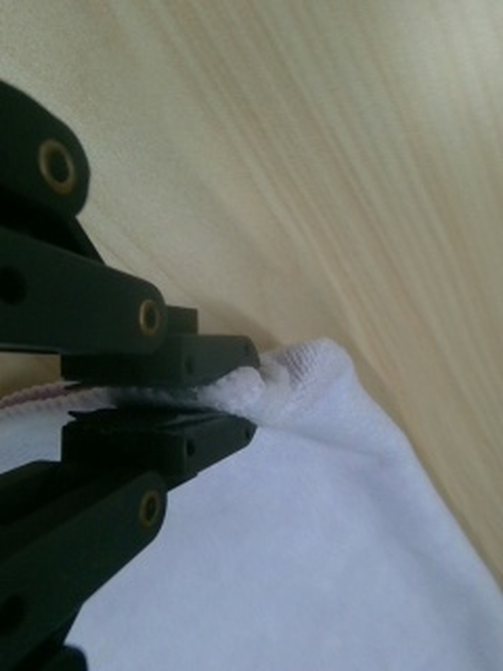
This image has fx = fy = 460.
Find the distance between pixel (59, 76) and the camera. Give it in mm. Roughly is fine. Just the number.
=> 103
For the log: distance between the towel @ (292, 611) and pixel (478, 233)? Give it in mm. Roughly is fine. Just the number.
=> 165
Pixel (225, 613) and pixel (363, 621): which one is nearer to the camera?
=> pixel (225, 613)
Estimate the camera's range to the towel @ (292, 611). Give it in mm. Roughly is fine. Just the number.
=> 173
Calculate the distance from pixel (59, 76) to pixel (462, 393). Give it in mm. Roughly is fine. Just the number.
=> 189
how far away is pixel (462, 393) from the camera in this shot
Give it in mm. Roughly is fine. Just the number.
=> 202
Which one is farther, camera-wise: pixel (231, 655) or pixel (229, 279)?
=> pixel (231, 655)
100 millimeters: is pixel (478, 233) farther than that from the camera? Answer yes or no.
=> Yes
